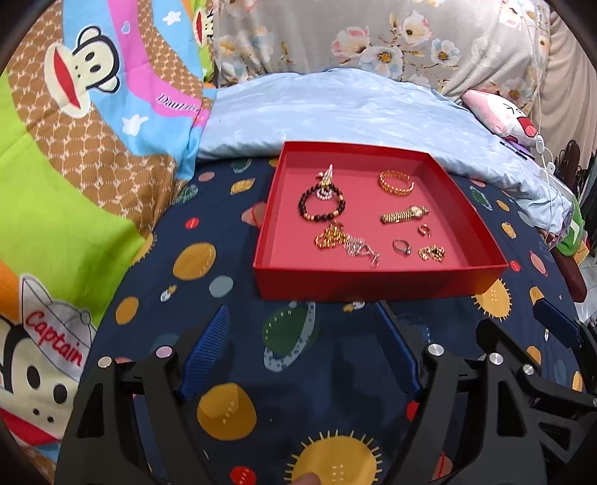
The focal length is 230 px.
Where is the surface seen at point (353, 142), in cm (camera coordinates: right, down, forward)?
(9.3, -16.9, 35.5)

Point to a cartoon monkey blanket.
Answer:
(75, 123)

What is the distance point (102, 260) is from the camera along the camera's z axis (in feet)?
0.614

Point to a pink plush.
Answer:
[500, 119]

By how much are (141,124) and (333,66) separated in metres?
0.942

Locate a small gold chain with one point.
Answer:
(431, 253)

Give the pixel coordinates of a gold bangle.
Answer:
[396,182]

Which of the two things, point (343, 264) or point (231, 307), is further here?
point (343, 264)

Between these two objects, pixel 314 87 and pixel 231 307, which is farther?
pixel 314 87

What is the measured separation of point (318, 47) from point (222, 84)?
495mm

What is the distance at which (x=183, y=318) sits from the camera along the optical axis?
0.183 meters

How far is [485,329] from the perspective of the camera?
0.091 metres

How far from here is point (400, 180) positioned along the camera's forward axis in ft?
1.097

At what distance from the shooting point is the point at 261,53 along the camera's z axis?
795 millimetres

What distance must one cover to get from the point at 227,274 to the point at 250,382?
108 millimetres

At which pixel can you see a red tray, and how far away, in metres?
[377,285], 0.173 metres

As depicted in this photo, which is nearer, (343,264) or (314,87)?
(343,264)

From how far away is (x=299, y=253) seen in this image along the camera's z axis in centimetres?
23.6

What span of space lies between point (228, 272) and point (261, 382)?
112 millimetres

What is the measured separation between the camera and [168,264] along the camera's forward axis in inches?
8.94

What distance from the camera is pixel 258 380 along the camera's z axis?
149 mm

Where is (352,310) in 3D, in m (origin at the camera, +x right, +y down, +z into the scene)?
(0.046, 0.060, 0.190)

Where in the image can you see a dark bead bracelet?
[321, 204]
